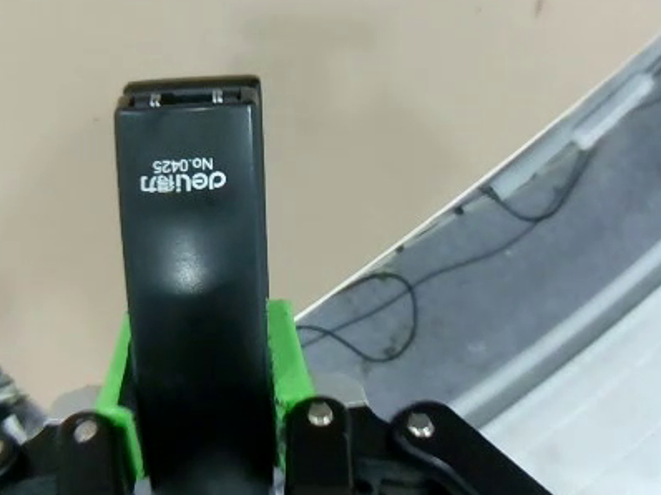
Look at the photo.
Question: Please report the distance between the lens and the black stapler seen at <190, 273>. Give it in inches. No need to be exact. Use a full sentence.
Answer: In this image, the depth of the black stapler seen at <190, 273> is roughly 4 in.

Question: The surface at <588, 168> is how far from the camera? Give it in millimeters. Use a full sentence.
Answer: The surface at <588, 168> appears at a camera distance of 1429 mm.

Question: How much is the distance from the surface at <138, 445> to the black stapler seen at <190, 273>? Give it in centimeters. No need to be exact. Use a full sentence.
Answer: The distance of the surface at <138, 445> from the black stapler seen at <190, 273> is about 4 cm.

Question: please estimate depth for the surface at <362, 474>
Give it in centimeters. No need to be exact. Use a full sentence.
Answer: Measured from the camera, the surface at <362, 474> is 11 cm away.

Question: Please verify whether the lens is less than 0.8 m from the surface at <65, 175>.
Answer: Yes.

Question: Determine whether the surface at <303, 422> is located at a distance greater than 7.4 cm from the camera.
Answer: Yes.

